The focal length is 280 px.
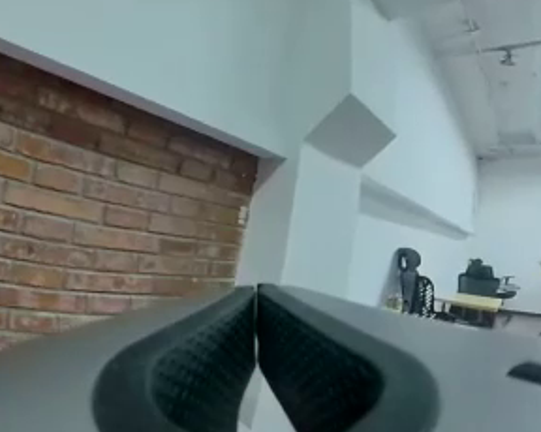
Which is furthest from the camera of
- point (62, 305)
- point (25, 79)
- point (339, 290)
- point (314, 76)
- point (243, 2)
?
point (339, 290)

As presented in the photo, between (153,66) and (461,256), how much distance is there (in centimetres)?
546.1

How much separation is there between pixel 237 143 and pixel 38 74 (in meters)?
0.561

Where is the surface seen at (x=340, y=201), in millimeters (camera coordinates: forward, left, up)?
(1064, -264, 48)

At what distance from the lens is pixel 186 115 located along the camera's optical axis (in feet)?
2.097

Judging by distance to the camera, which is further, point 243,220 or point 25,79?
point 243,220

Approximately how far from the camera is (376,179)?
1.386 meters

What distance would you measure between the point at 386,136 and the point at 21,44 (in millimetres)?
1137

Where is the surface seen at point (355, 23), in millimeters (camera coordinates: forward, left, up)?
(794, -301, 629)

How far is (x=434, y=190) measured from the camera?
231.7 centimetres

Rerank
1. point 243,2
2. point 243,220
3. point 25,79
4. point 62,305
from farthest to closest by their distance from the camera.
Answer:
point 243,220
point 243,2
point 62,305
point 25,79

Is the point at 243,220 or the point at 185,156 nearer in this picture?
the point at 185,156

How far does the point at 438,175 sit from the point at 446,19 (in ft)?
4.576

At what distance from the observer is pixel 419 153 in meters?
1.966

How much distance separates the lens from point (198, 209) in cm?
85.9

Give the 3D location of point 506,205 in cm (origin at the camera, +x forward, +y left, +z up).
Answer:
(458.0, -438.4, -1.5)

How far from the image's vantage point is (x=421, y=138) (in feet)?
6.591

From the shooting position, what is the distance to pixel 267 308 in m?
0.110

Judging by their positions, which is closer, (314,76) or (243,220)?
(314,76)

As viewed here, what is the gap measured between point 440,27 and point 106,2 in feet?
8.851

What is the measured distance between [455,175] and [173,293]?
11.348 feet

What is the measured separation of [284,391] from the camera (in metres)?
0.105

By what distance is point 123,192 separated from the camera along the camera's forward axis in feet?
2.244
